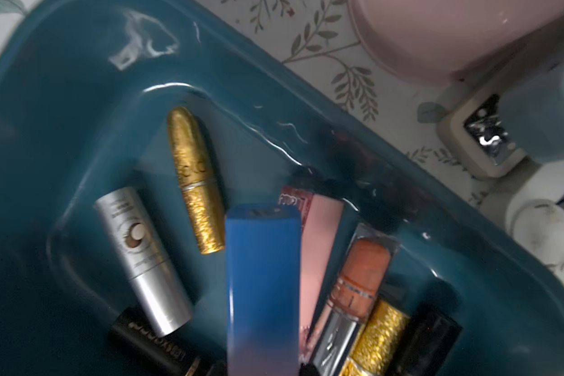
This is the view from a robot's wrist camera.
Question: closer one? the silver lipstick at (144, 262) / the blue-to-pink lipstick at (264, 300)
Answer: The blue-to-pink lipstick is in front.

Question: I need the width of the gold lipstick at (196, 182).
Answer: Just about 0.020 metres.

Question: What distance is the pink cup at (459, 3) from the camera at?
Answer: It's 0.105 metres away.

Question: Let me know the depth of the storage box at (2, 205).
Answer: Roughly 0.141 metres from the viewpoint.

